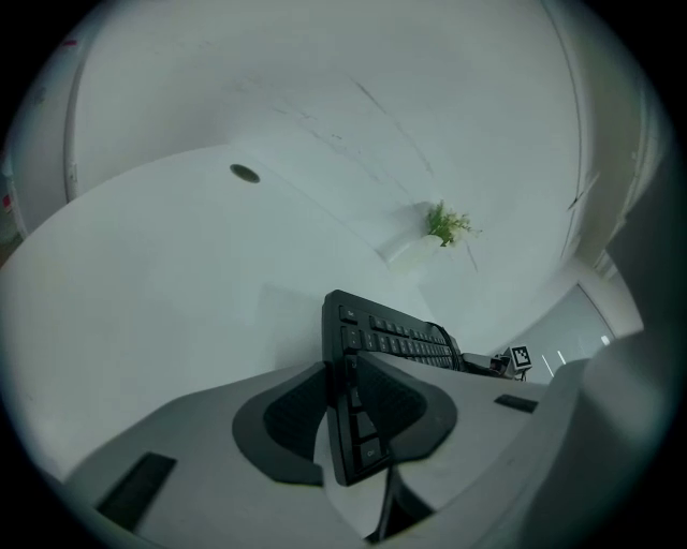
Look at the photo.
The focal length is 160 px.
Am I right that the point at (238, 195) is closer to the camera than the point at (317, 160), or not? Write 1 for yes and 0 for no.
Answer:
1
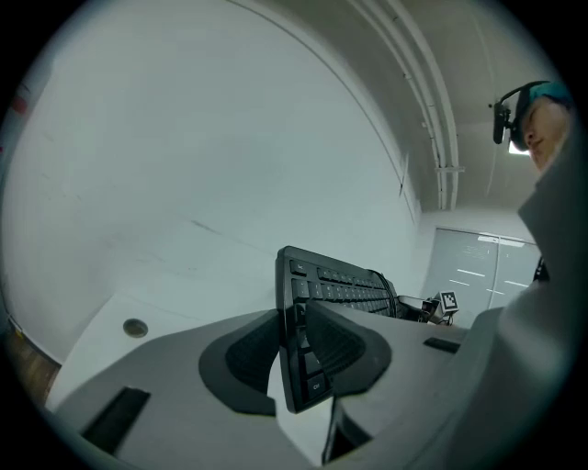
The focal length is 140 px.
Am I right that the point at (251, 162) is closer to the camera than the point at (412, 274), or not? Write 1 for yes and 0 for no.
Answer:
1
